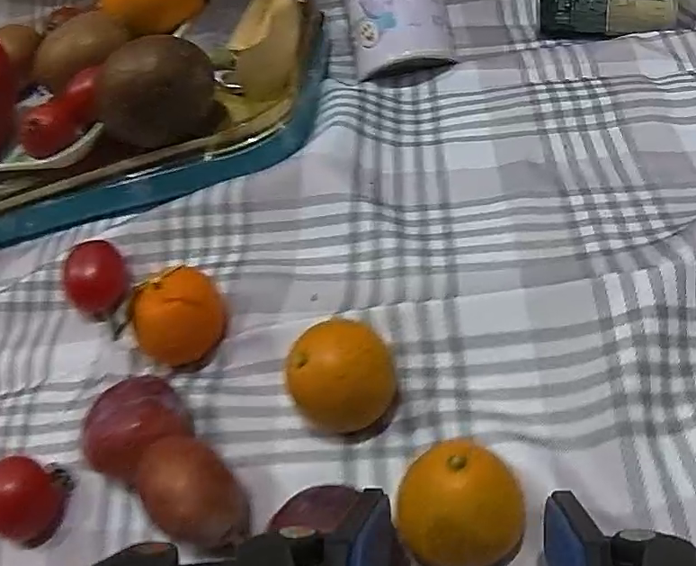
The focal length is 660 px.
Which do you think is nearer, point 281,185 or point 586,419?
point 586,419

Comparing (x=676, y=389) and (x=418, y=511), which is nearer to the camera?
(x=418, y=511)

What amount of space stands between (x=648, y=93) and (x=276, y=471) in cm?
28.3

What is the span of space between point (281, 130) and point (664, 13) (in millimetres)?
265

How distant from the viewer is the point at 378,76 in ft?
1.36

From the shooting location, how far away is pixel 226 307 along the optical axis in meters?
0.30

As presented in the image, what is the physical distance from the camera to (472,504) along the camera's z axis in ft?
0.59

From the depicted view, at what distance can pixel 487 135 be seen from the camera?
35.5 cm

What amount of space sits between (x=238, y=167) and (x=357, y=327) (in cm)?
15.9

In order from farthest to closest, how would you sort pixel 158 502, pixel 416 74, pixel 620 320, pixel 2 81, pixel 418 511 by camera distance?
pixel 416 74 > pixel 2 81 > pixel 620 320 > pixel 158 502 > pixel 418 511

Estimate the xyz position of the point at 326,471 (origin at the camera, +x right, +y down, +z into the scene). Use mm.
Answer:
(-9, 67, 233)

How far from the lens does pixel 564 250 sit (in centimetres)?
28.3

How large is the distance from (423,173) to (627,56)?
0.16 m

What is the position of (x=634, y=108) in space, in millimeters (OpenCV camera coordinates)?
(155, -100, 341)

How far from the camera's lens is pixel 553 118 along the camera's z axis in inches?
13.83

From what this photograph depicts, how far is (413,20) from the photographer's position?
1.281 feet

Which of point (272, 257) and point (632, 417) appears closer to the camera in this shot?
point (632, 417)

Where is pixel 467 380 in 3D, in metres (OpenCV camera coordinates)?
(0.044, 0.036, 0.243)

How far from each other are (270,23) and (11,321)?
21.8 centimetres

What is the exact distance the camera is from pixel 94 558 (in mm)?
230

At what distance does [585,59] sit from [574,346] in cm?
23.3

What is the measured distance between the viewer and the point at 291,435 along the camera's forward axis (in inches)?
9.75

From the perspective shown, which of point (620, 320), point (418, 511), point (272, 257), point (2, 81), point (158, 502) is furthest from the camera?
point (2, 81)
